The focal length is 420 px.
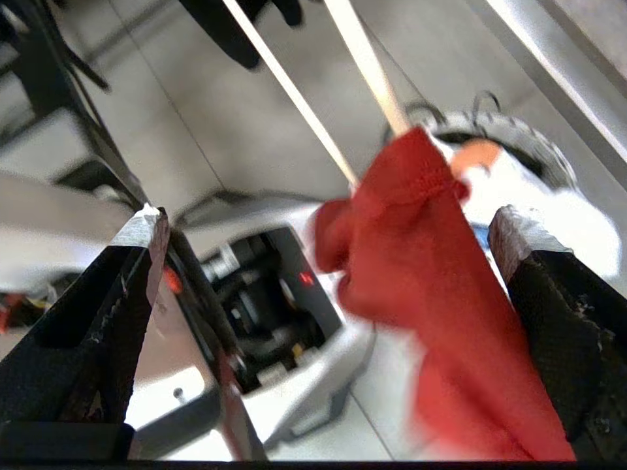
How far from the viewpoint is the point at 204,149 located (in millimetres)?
1270

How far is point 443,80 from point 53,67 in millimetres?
986

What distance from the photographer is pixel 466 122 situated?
80.0 cm

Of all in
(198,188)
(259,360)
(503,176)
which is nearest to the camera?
(503,176)

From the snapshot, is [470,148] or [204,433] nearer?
[204,433]

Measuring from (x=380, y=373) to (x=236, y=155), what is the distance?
733 mm

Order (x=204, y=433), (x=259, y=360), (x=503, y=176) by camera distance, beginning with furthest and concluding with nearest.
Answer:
(x=259, y=360) → (x=503, y=176) → (x=204, y=433)

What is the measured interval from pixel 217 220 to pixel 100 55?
0.90m

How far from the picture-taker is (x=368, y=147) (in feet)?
3.84

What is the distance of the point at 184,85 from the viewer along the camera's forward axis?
51.59 inches

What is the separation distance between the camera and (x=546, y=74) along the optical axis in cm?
102.8

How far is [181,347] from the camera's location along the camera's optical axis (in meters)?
0.34

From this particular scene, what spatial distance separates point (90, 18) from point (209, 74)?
520 millimetres

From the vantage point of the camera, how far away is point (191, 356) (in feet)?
1.12

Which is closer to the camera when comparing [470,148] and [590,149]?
[470,148]

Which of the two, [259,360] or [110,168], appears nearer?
[110,168]

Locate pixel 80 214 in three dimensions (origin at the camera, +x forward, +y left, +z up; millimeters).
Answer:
(301, 171, 15)

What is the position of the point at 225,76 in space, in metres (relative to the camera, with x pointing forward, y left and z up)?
(1.283, 0.270, 0.485)

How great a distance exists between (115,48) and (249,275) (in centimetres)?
99.2

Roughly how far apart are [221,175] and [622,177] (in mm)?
1025

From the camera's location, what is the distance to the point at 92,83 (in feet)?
4.53

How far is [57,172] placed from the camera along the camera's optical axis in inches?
14.77

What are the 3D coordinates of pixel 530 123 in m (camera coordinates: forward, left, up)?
(1.082, -0.546, 0.282)
